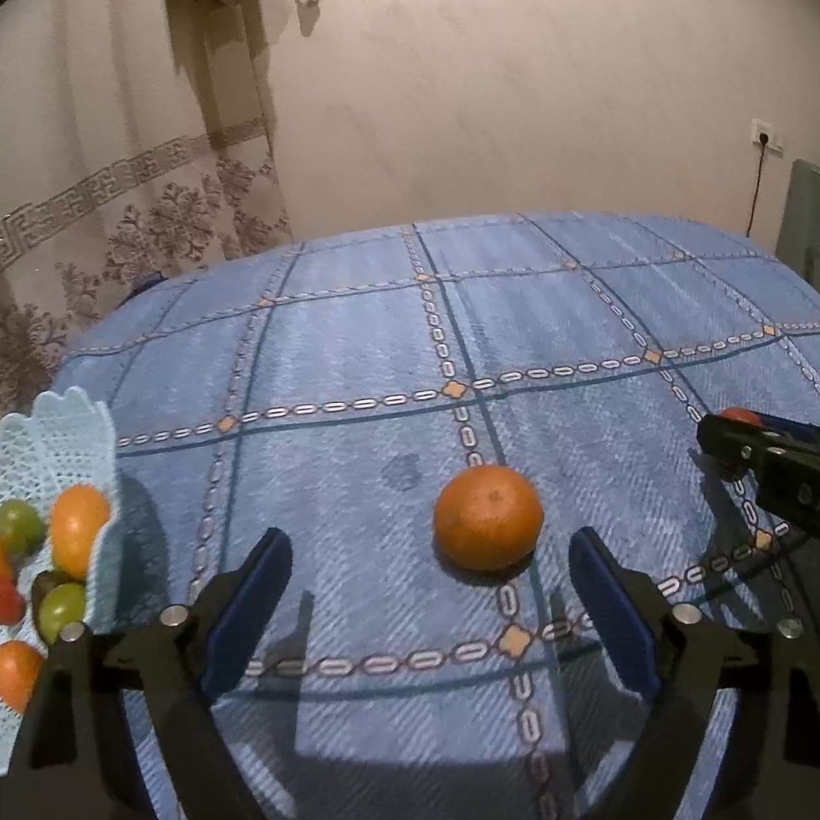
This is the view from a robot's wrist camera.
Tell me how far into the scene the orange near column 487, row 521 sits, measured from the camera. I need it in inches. Approx. 5.1 in.
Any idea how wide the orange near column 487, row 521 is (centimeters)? Approx. 3.8 cm.
